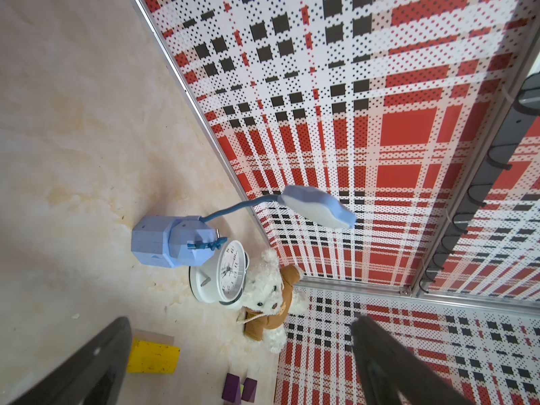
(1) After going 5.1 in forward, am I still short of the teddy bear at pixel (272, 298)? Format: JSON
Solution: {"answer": true}
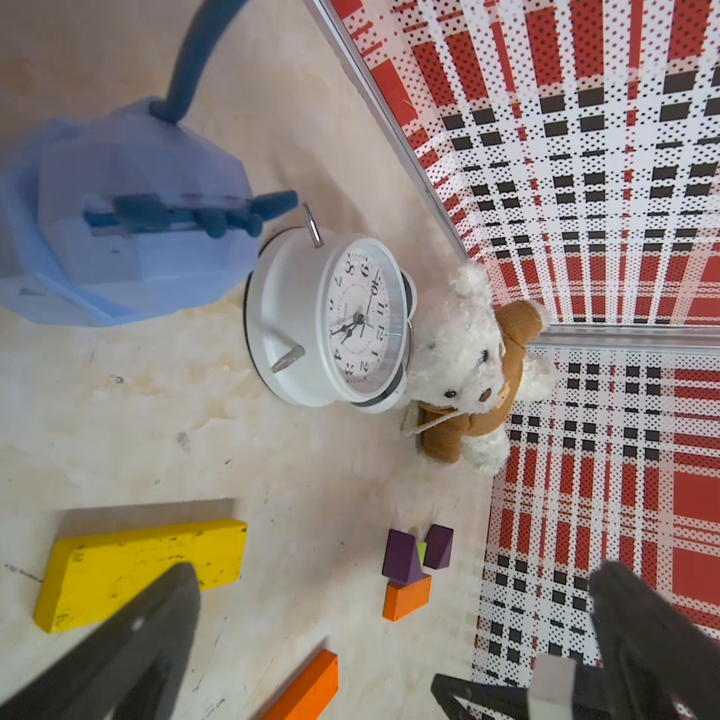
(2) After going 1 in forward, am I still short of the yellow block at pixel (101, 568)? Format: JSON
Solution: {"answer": true}
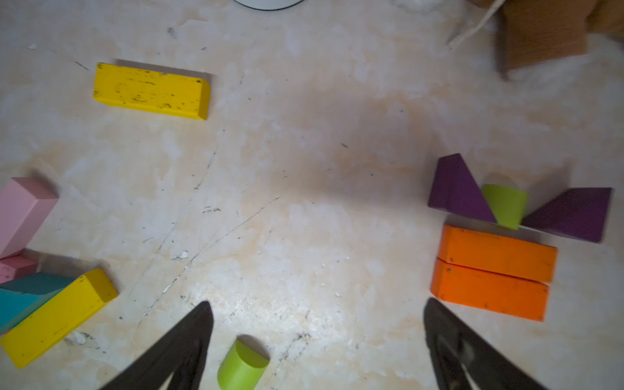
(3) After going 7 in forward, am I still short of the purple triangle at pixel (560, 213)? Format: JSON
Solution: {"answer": false}
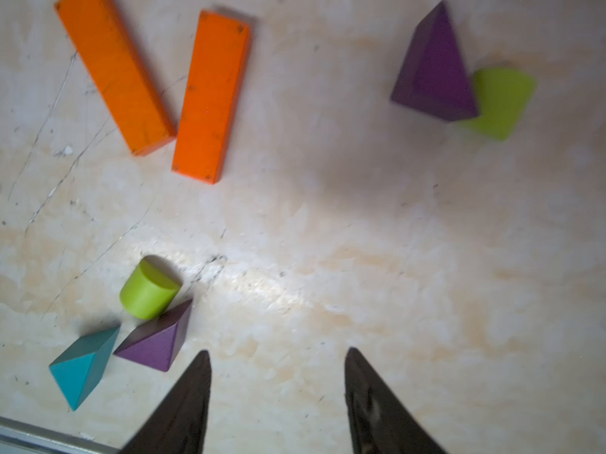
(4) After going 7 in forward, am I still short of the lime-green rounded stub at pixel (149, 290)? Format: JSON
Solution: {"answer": false}
